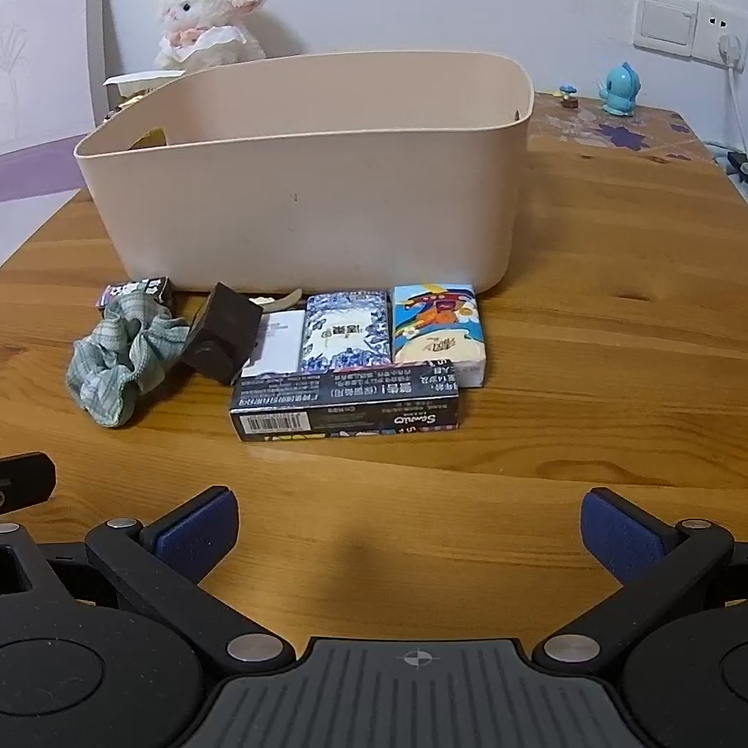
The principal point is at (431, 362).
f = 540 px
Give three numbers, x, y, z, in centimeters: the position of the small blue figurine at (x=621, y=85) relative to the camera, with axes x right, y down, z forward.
(25.5, -35.8, 58.0)
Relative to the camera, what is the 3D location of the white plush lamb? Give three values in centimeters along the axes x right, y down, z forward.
(-27.9, -46.0, 53.0)
